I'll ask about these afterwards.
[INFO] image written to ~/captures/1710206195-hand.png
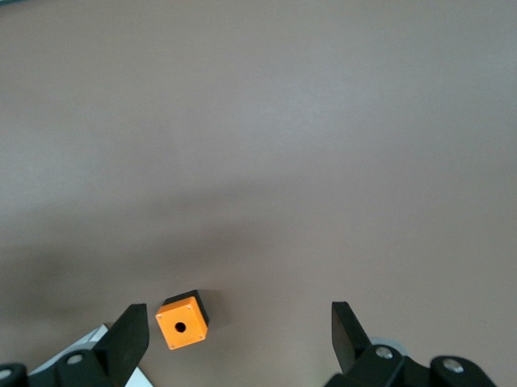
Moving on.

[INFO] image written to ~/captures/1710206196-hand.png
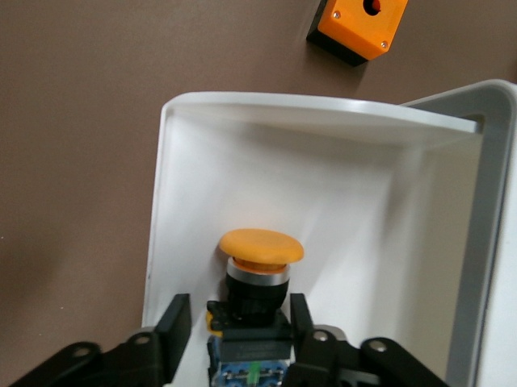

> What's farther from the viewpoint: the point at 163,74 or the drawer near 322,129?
the point at 163,74
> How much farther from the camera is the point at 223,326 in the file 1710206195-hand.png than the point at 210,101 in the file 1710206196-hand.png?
52.5 centimeters
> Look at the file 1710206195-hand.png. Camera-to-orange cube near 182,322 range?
about 59.6 centimeters
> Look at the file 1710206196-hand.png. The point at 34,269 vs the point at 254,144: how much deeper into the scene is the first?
about 17.1 centimeters
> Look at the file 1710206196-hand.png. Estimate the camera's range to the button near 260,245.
about 14.1 centimeters
